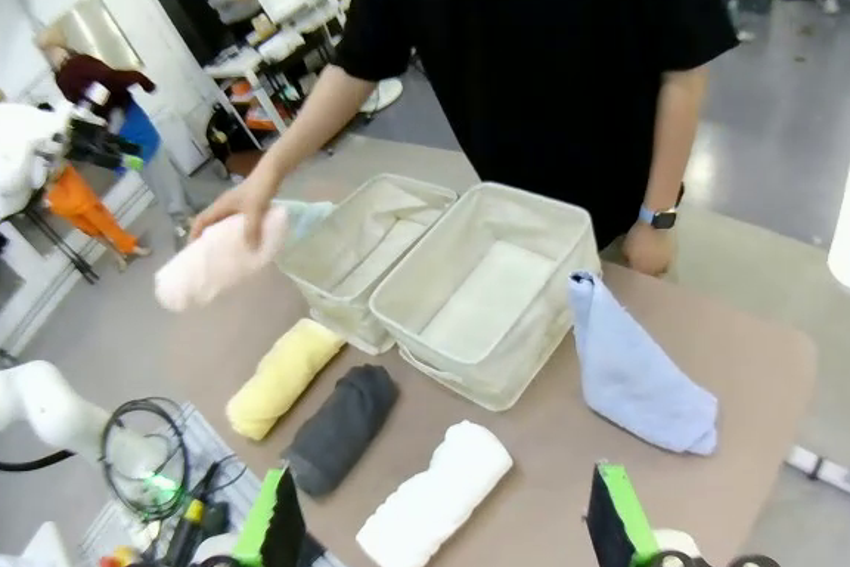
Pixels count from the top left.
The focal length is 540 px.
Prompt: How far is it from the blue towel at <632, 383> over to the yellow roll at <307, 346>? Answer in centimetres.
Response: Best guess: 50.9 centimeters.

Prompt: Grasp planning: width of the yellow roll? Answer in centimetres.
Response: I'd say 8.5 centimeters.

Prompt: depth from camera for the yellow roll
Answer in centimetres.
Response: It's about 84.9 centimeters away.

